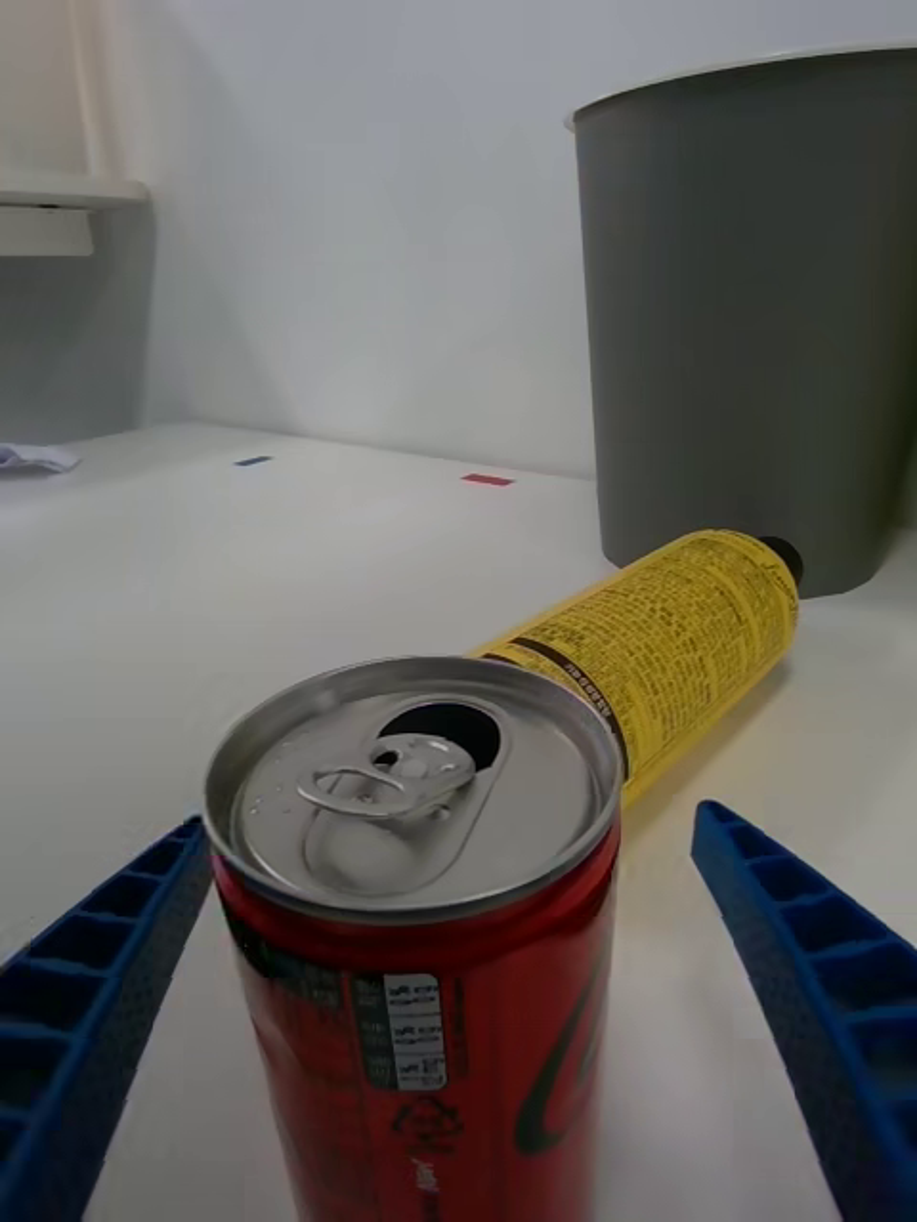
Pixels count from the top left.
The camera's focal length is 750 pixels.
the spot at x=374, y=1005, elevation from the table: 92 millimeters
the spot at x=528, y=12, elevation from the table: 322 millimeters
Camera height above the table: 160 millimeters
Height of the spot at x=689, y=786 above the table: 0 millimeters
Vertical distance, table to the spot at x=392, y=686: 103 millimeters
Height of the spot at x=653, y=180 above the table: 191 millimeters
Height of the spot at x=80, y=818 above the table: 0 millimeters
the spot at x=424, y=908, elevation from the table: 103 millimeters
